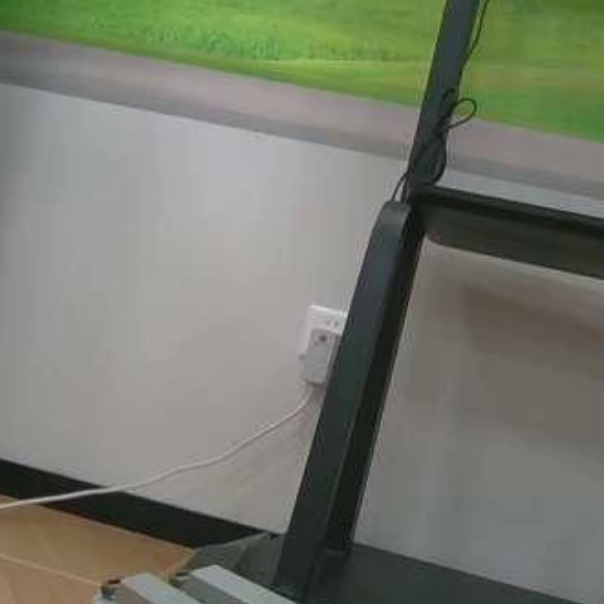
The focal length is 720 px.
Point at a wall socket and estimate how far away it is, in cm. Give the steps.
Location: (323, 334)
Edge pixels: (308, 382), (329, 310)
Apparent size = √((329 − 308)² + (382 − 310)²) = 75 px
Physical size ≈ 12.2 cm
Distance = focal length × physical size ÷ apparent size = 720 × 12.2 ÷ 75 = 117.1 cm
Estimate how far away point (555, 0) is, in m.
1.11
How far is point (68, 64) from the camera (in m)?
1.20
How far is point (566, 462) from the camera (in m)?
1.12
